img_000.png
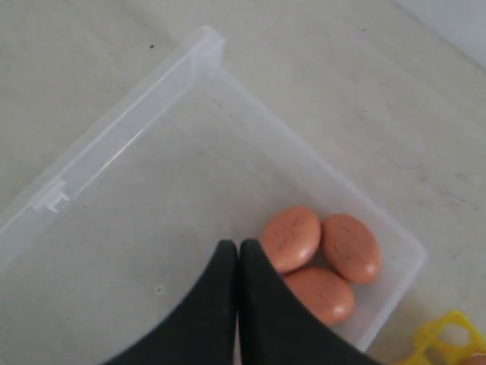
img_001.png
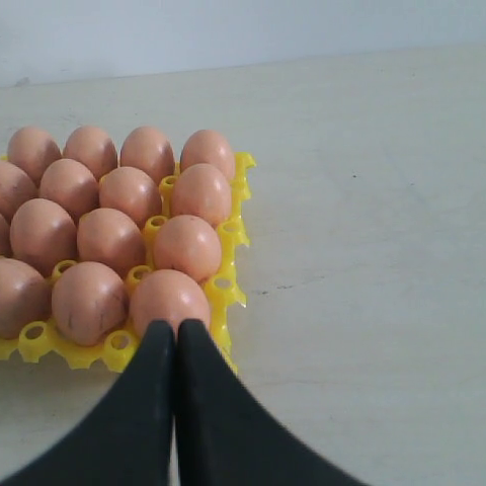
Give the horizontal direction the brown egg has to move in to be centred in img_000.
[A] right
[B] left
B
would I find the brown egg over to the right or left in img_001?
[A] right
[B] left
B
